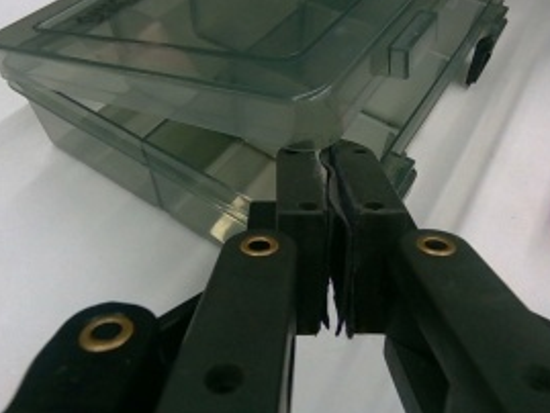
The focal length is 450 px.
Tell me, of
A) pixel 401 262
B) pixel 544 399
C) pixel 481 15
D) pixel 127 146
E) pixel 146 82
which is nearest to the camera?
pixel 544 399

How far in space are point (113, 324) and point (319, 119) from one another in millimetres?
61

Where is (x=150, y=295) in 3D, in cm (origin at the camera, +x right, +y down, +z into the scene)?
(-4.2, 3.0, 15.1)

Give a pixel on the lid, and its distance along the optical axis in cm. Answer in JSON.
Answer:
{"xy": [266, 21], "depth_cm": 17.9}

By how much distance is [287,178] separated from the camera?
91 mm

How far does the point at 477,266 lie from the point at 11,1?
0.933 ft

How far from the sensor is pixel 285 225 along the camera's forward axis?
8.1 cm

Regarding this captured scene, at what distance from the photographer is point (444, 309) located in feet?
0.193

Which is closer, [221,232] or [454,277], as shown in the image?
[454,277]

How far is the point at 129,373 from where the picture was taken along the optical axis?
0.054 meters

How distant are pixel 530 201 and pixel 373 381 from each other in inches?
4.07

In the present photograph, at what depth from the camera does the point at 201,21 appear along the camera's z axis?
193mm

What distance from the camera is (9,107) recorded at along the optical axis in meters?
0.200

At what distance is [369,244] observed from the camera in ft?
0.261

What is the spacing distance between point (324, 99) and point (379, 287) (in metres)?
0.043

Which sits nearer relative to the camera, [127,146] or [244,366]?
[244,366]

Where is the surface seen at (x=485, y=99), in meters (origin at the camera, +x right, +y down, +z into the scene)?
(0.105, -0.054, 0.216)

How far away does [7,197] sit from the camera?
0.172m
